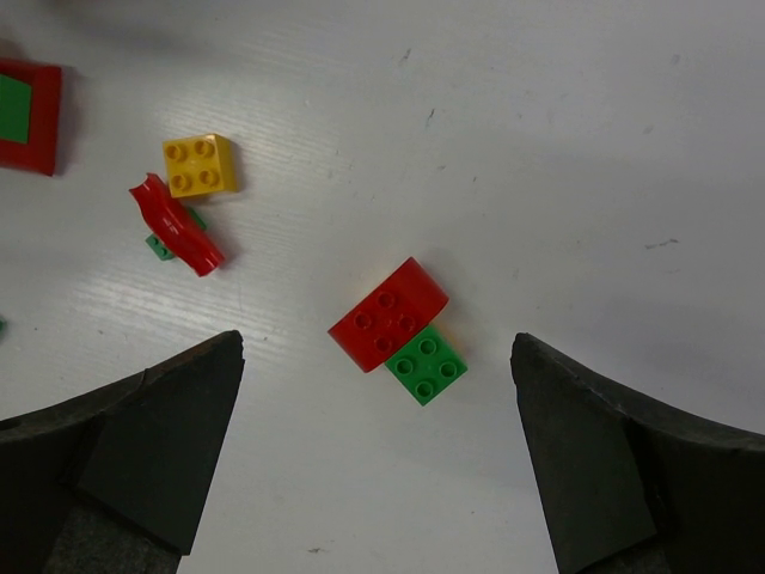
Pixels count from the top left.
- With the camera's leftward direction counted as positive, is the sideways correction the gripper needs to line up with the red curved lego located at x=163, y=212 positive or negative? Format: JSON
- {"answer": "positive"}
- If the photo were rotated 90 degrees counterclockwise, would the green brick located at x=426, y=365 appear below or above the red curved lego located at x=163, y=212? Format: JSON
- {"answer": "above"}
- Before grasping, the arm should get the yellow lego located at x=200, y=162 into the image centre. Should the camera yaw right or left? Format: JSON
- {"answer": "left"}
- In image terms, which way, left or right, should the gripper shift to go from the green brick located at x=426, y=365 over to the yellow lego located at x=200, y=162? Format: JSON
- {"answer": "left"}
